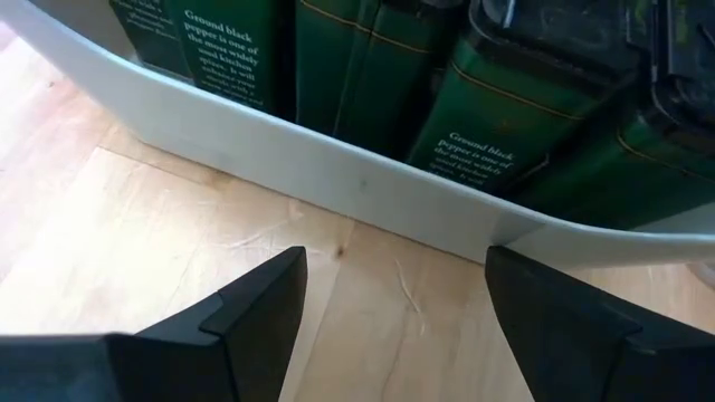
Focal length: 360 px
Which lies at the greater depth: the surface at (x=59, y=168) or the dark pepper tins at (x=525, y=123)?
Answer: surface at (x=59, y=168)
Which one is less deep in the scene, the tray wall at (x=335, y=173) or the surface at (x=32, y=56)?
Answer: tray wall at (x=335, y=173)
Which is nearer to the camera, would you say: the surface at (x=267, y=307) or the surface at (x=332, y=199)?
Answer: surface at (x=267, y=307)
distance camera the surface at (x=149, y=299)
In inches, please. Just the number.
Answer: 4.3
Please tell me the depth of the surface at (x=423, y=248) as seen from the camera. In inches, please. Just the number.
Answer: 5.2
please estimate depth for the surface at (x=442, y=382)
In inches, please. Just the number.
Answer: 4.7
